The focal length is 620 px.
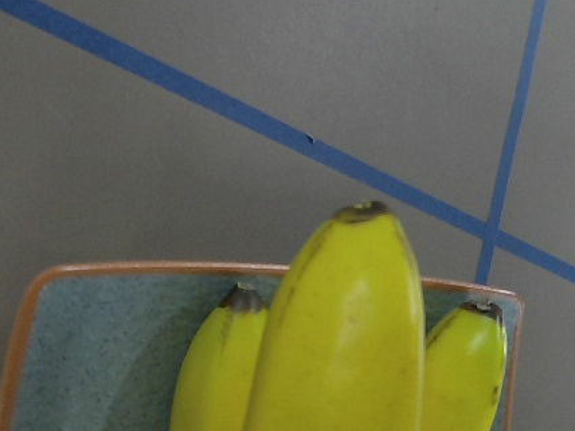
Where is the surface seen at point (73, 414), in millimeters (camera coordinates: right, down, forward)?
(-64, 60, 185)

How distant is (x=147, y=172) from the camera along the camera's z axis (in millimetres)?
254

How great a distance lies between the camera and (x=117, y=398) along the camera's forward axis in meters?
0.194

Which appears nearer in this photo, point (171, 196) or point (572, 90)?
point (171, 196)

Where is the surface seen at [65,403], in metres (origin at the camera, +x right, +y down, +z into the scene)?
(-0.066, 0.056, 0.182)

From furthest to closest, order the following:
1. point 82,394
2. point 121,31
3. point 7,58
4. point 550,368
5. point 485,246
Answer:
point 550,368 > point 485,246 > point 121,31 > point 7,58 > point 82,394

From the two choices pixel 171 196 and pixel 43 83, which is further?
pixel 171 196

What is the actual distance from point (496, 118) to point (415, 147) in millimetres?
68

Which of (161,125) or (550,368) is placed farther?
(550,368)

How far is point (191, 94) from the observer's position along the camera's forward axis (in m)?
0.265

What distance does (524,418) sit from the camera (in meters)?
0.380

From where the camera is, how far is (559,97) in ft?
1.328

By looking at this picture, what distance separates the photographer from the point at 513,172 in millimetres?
379

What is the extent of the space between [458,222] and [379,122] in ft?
0.250

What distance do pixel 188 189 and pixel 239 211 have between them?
2.6cm

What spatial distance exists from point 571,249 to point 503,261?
0.067 meters

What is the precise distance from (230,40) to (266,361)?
0.172 metres

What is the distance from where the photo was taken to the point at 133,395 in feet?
0.650

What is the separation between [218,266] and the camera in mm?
203

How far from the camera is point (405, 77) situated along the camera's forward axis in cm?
33.2

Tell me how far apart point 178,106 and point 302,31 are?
77mm

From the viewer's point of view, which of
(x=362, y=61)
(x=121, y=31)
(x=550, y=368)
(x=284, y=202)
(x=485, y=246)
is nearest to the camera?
(x=121, y=31)

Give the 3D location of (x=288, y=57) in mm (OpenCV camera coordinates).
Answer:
(0, -74, 292)
